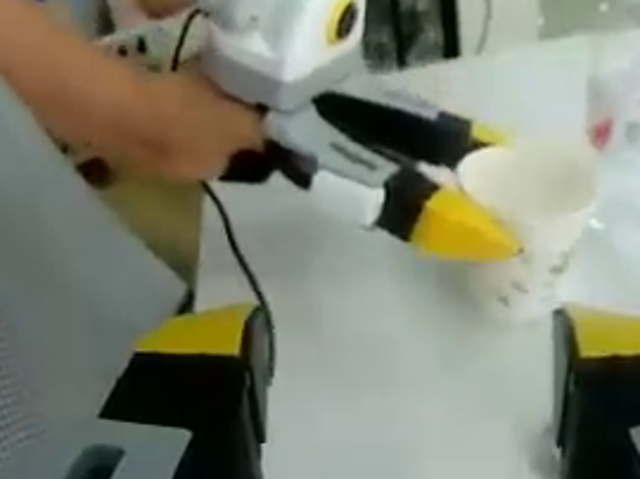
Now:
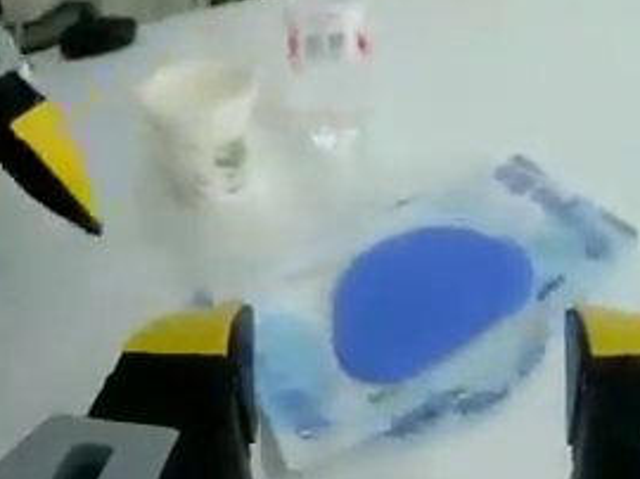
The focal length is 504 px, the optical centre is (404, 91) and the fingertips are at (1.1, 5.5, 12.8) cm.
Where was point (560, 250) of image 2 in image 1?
out of view
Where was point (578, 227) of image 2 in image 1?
out of view
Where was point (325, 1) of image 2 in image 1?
out of view
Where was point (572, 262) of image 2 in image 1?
out of view
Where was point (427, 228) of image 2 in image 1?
out of view
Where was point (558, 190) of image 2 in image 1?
out of view
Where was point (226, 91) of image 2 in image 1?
[576, 189]
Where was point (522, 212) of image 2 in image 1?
out of view
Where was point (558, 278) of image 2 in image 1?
out of view
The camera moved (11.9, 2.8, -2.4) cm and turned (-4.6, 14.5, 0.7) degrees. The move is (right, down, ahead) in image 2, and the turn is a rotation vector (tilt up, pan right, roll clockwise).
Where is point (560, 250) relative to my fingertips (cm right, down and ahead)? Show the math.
Same point in image 1: out of view, so can't triangulate
Depth ≈ 26.0 cm
Right of the camera ≈ 8.6 cm
Down from the camera ≈ 8.8 cm
From the fingertips = (right, down, depth) − fingertips = (8.6, 8.8, 26.0) − (1.1, 5.5, 12.8) = (7.5, 3.3, 13.2) cm
Between the fingers? no
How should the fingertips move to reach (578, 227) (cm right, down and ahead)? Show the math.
Same point in image 1: out of view, so can't triangulate
Depth ≈ 26.6 cm
Right of the camera ≈ 9.8 cm
Down from the camera ≈ 7.7 cm
From the fingertips = (right, down, depth) − fingertips = (9.8, 7.7, 26.6) − (1.1, 5.5, 12.8) = (8.7, 2.2, 13.8) cm
Between the fingers? no
